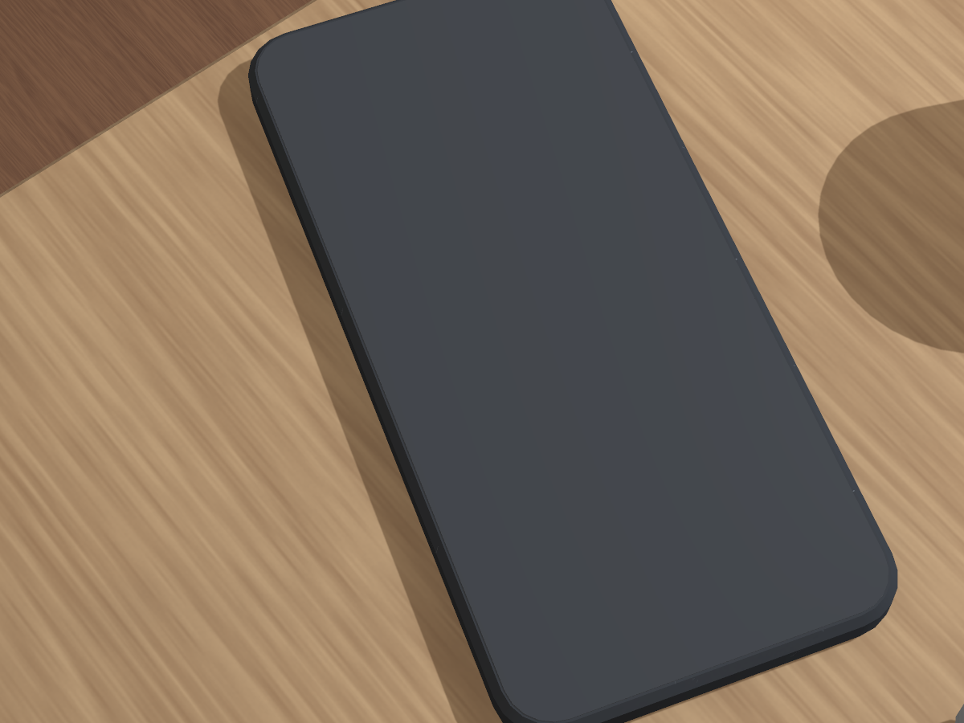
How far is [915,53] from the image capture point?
0.440 meters

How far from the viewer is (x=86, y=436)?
39.7 centimetres

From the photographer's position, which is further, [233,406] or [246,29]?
[246,29]

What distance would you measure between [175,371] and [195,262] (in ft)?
0.080

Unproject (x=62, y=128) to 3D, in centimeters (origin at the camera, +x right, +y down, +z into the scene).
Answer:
(-30.9, -17.1, 156.3)

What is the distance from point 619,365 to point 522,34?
0.256 ft

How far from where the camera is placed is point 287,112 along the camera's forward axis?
1.383ft

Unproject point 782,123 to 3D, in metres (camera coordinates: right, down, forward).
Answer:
(0.061, -0.048, 0.431)

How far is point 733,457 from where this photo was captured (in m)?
0.387

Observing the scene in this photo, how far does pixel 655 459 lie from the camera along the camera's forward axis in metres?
0.386

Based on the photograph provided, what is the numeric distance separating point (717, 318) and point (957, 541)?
60mm

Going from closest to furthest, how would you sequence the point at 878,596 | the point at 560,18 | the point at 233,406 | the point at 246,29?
1. the point at 878,596
2. the point at 233,406
3. the point at 560,18
4. the point at 246,29

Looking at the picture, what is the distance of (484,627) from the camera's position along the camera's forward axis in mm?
371

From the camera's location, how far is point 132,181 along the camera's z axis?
16.67 inches

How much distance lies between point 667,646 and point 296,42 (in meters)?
0.147

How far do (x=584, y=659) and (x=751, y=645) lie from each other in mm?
29

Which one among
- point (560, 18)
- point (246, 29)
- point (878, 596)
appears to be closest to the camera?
point (878, 596)

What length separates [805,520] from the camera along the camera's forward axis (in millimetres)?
381

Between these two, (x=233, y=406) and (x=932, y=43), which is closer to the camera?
(x=233, y=406)

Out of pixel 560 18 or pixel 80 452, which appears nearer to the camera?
pixel 80 452

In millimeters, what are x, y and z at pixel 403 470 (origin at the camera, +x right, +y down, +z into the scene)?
(-14, 20, 387)

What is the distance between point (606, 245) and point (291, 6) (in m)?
1.247

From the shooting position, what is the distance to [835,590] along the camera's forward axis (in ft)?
1.228
